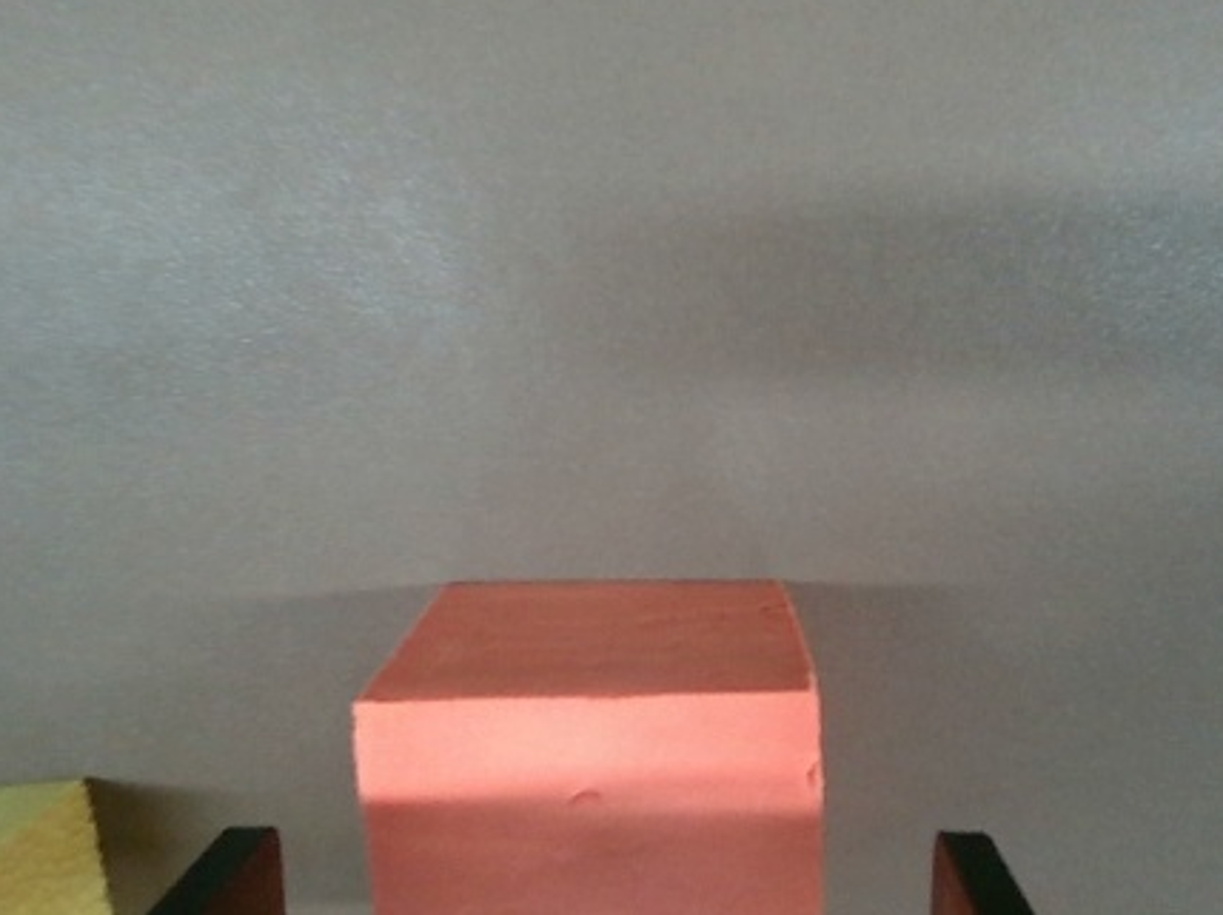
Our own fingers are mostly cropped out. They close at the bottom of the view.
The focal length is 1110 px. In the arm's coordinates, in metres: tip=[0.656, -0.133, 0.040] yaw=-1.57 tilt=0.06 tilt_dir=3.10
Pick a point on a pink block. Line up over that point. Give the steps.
Pink block: at (588, 756)
Where the gripper would land: (606, 894)
Offset right in the picture ~ -0.001 m
Offset up in the picture ~ 0.029 m
Picture right, in the arm's axes = (cos(yaw), sin(yaw)) = (cos(-1.57), sin(-1.57)) = (0.001, -1.000)
Picture up, in the arm's axes = (-sin(yaw), cos(yaw)) = (1.000, 0.001)
Move = offset right * picture right + offset up * picture up = -0.001 * (0.001, -1.000) + 0.029 * (1.000, 0.001) = (0.029, 0.001) m
New position = tip + move = (0.656, -0.133) + (0.029, 0.001) = (0.685, -0.132) m
Distance to move = sqrt(0.029**2 + 0.001**2) = 0.029 m
Lined up before the move (within 0.02 m)? 0.029 >= 0.02, so no
